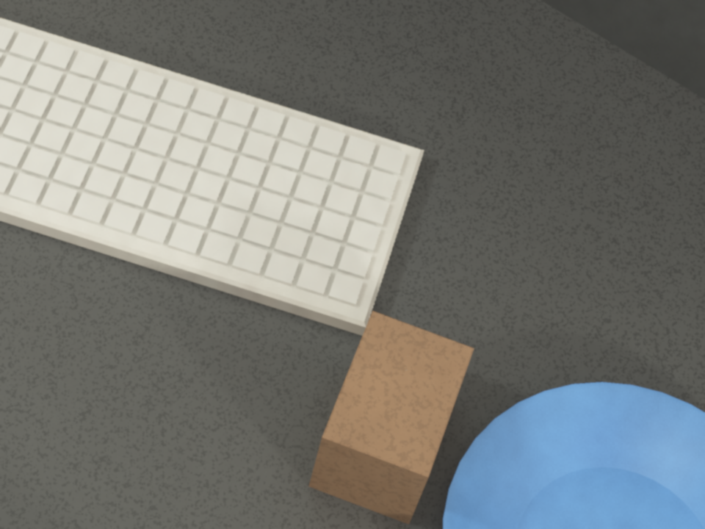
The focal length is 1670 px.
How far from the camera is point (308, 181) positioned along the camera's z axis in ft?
3.212

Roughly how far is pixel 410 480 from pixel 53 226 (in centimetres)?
25.6

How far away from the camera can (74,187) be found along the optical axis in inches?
37.73

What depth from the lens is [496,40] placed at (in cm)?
107.6

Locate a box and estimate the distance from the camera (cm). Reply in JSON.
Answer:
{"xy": [390, 417], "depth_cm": 85.4}

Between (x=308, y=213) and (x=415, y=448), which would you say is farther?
(x=308, y=213)

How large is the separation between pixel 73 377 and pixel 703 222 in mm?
393

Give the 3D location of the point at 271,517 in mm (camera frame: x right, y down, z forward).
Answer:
(-43, 134, 885)

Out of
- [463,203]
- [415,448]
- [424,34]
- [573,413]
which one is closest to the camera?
[415,448]

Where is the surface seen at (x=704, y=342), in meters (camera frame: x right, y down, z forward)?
(0.206, 0.046, 0.977)

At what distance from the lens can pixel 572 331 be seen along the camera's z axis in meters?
0.969

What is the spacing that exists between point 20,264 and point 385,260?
0.207m

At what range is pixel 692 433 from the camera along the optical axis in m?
0.923

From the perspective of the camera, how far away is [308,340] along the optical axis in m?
0.943

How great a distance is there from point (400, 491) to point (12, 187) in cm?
28.4

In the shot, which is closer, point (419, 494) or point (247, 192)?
point (419, 494)

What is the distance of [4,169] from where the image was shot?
37.61 inches

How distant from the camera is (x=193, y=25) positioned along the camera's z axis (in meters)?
1.049
